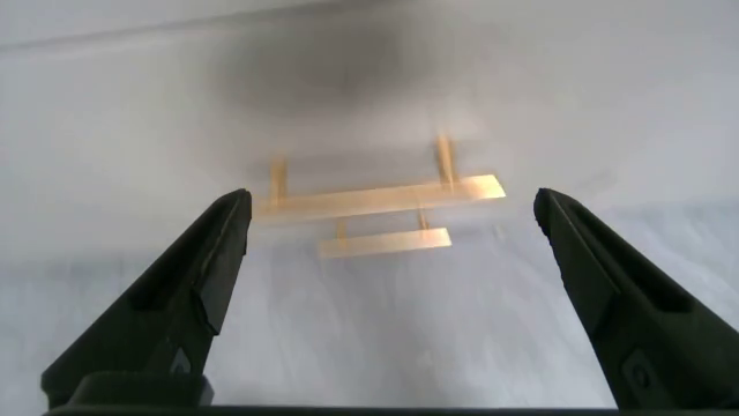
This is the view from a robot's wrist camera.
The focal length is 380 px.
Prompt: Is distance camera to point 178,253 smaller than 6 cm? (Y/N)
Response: N

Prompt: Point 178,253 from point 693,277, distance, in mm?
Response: Estimated: 738 mm.

